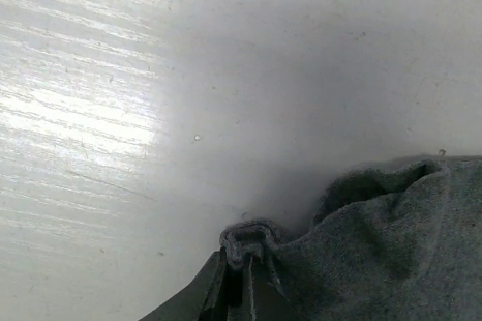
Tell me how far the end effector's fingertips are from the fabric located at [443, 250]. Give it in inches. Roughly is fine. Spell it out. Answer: three inches
